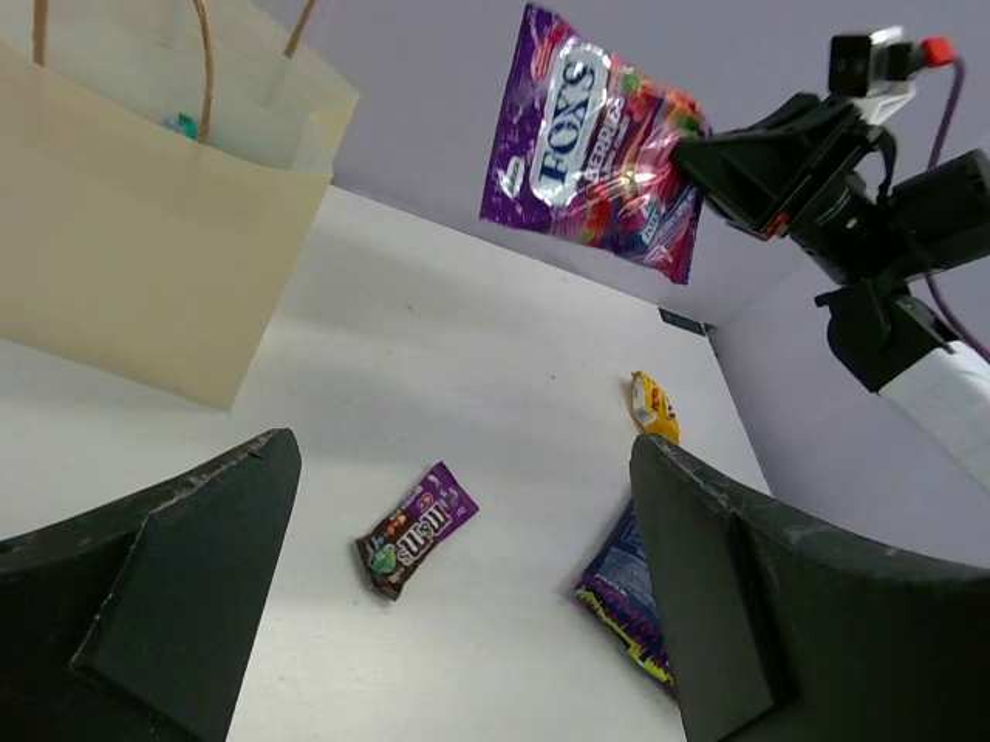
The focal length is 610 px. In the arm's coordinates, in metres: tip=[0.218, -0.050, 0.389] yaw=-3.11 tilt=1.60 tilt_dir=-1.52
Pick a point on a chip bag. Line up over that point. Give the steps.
Chip bag: at (582, 173)
Spot straight below the gripper: (173, 723)
Error right in the picture ≈ 0.098 m
Error up in the picture ≈ 0.264 m
Picture right, in the arm's axes = (cos(yaw), sin(yaw)) = (cos(-3.11), sin(-3.11)) = (-1.000, -0.032)
Picture up, in the arm's axes = (-sin(yaw), cos(yaw)) = (0.032, -1.000)
Move = error right · picture right + error up · picture up = 0.098 · (-1.000, -0.032) + 0.264 · (0.032, -1.000) = (-0.090, -0.267) m
New position = tip + move = (0.218, -0.050) + (-0.090, -0.267) = (0.128, -0.317) m
Length of the move = √((-0.090)² + (-0.267)²) = 0.282 m
Already lined up (within 0.02 m)? 0.282 ≥ 0.02, so no
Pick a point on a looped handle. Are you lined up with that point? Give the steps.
Looped handle: at (39, 37)
Spot straight below the gripper: (173, 723)
Error right in the picture ≈ -0.194 m
Error up in the picture ≈ 0.248 m
Picture right, in the arm's axes = (cos(yaw), sin(yaw)) = (cos(-3.11), sin(-3.11)) = (-1.000, -0.032)
Picture up, in the arm's axes = (-sin(yaw), cos(yaw)) = (0.032, -1.000)
Move = error right · picture right + error up · picture up = -0.194 · (-1.000, -0.032) + 0.248 · (0.032, -1.000) = (0.202, -0.242) m
New position = tip + move = (0.218, -0.050) + (0.202, -0.242) = (0.420, -0.292) m
Length of the move = √(0.202² + (-0.242)²) = 0.315 m
Lined up (within 0.02 m)? 0.315 ≥ 0.02, so no
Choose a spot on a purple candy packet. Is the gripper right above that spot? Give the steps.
Purple candy packet: at (438, 506)
Spot straight below the gripper: (173, 723)
Error right in the picture ≈ 0.171 m
Error up in the picture ≈ 0.200 m
Picture right, in the arm's axes = (cos(yaw), sin(yaw)) = (cos(-3.11), sin(-3.11)) = (-1.000, -0.032)
Picture up, in the arm's axes = (-sin(yaw), cos(yaw)) = (0.032, -1.000)
Move = error right · picture right + error up · picture up = 0.171 · (-1.000, -0.032) + 0.200 · (0.032, -1.000) = (-0.165, -0.205) m
New position = tip + move = (0.218, -0.050) + (-0.165, -0.205) = (0.053, -0.255) m
Length of the move = √((-0.165)² + (-0.205)²) = 0.263 m
Lined up (within 0.02 m)? 0.263 ≥ 0.02, so no
